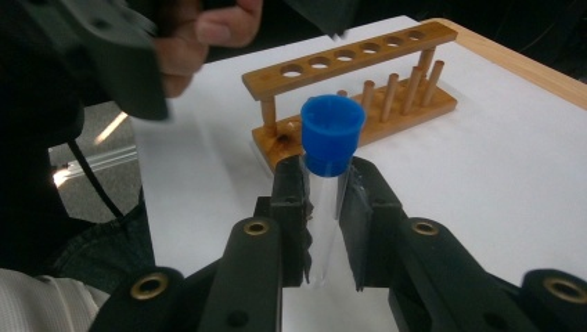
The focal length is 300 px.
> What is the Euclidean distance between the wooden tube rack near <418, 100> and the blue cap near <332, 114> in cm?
33.1
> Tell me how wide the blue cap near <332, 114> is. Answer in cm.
1.2
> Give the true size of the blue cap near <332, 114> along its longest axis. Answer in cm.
1.9
